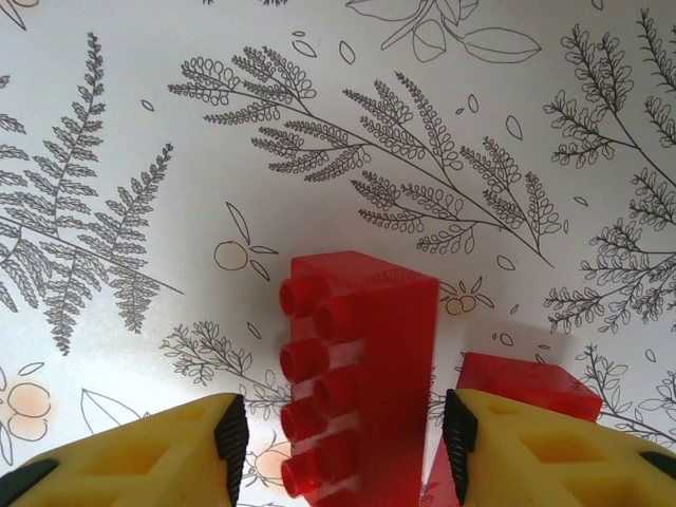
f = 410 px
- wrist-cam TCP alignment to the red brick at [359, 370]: 0.002 meters right; 0.016 meters up.
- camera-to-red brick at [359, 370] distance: 0.082 meters.
